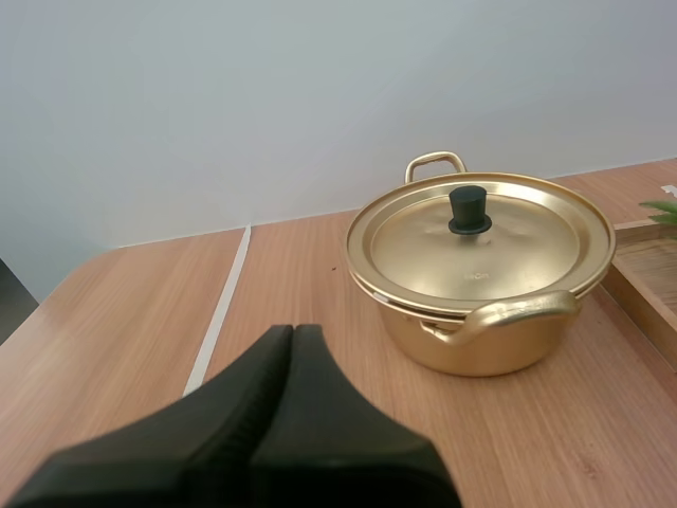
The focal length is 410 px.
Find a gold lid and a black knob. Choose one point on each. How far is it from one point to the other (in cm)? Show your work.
Gold lid: at (548, 240), depth ≈ 25.7 cm
Black knob: at (469, 198), depth ≈ 26.0 cm
Gap in the image plane ≈ 5.6 cm
Depth gap = 26.0 − 25.7 = 0.3 cm
Straight-line distance = √(gap in the image plane² + depth gap²) = √(5.6² + 0.3²) = 5.6 cm
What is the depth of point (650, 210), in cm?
38.7
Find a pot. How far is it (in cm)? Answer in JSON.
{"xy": [478, 280], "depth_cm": 23.6}
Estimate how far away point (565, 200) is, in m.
0.29
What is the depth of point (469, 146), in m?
0.45
